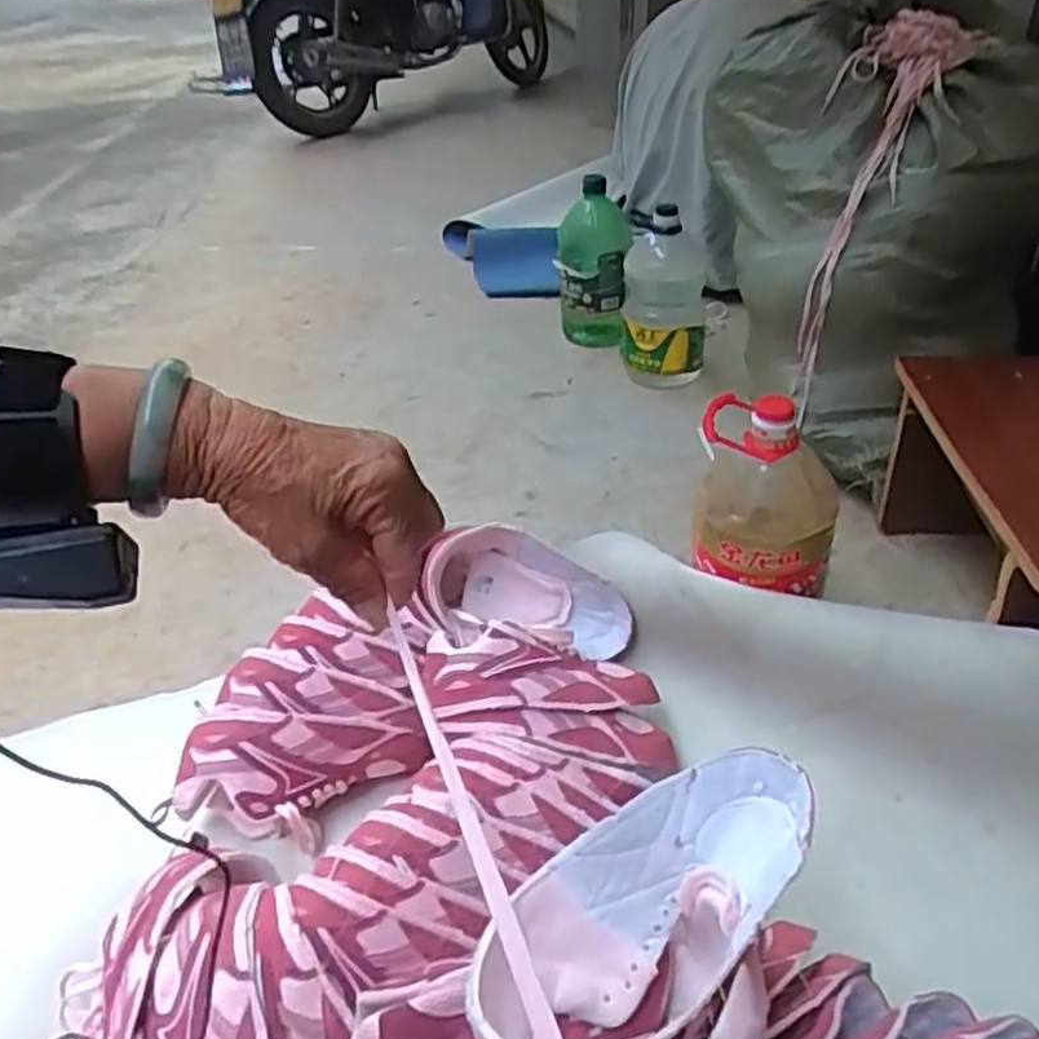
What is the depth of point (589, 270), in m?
1.755
